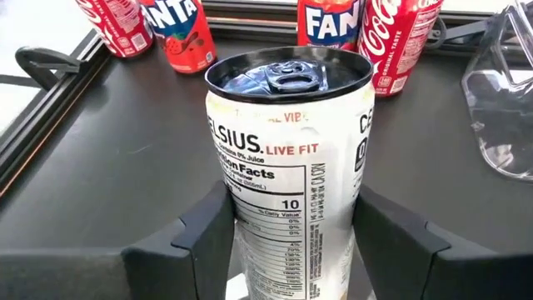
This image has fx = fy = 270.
The off-center distance of the dark-topped can at x=289, y=102 from the gripper centerline is 0.2 inches to the left.
Moving straight along its axis, the tool tip reaches the level of the red soda can at x=125, y=29 after 9.0 inches.
To face the red soda can at x=125, y=29 head-on, the hand should translate 6.7 inches to the left and 3.3 inches up.
